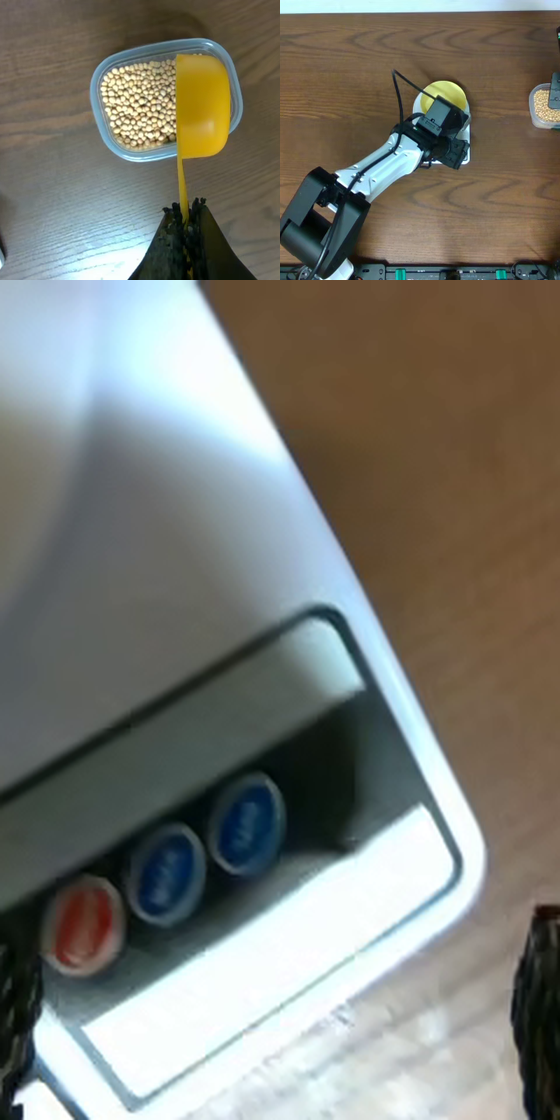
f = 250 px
Prompt: Camera distance of point <23, 173>, in inches? Return JSON.
Response: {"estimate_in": 13.1}

Prompt: Camera distance of point <98, 192>, in inches? Return JSON.
Response: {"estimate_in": 13.3}

Prompt: Camera distance of point <95, 134>, in inches? Return JSON.
Response: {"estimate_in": 13.3}

Prompt: Camera distance of point <261, 151>, in inches? Return JSON.
Response: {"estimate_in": 13.7}

Prompt: Camera distance of point <33, 235>, in inches? Return JSON.
Response: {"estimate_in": 13.2}

